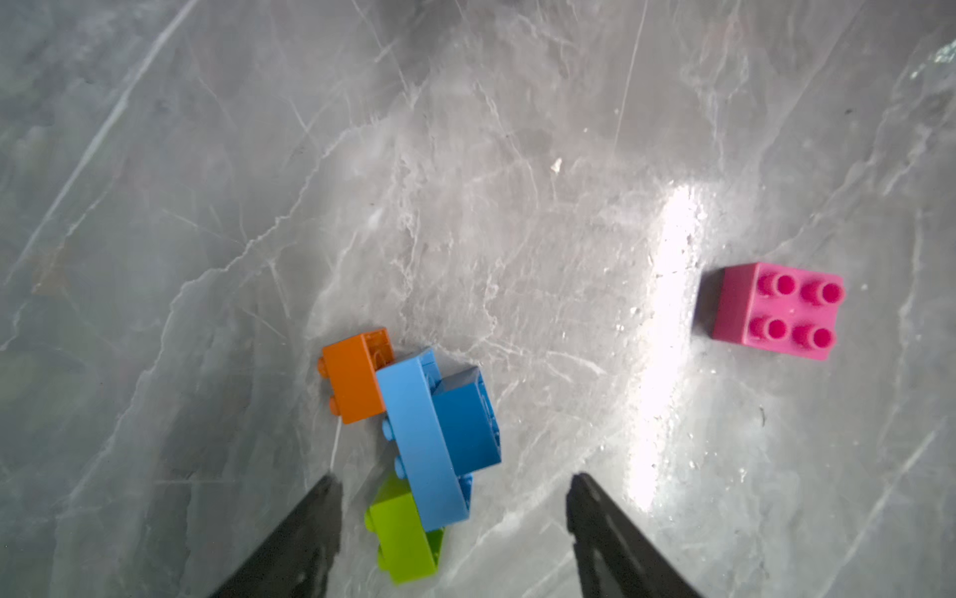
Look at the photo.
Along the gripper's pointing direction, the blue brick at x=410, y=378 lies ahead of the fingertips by 1.8in.
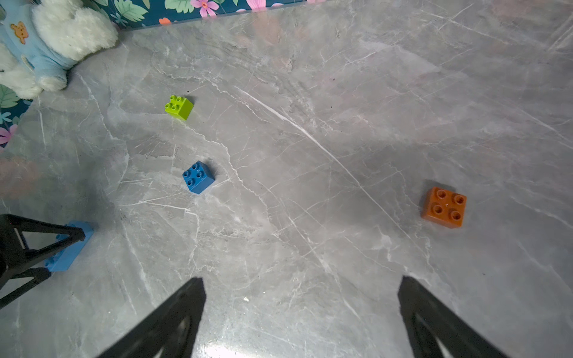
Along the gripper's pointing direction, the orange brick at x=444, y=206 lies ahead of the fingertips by 4.4in.
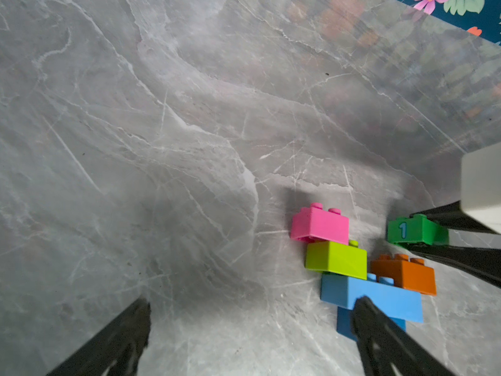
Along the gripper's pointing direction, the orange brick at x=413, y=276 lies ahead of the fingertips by 2.0in.
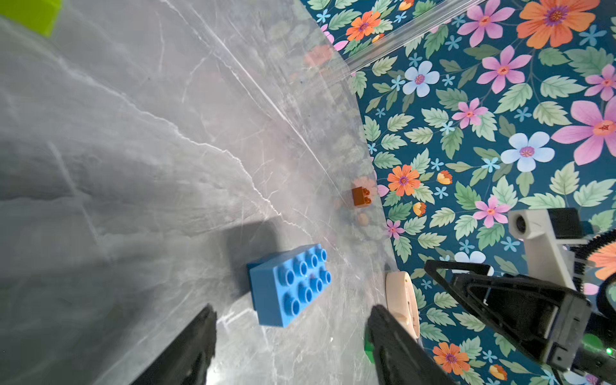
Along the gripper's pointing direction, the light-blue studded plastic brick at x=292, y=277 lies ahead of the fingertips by 1.3in.
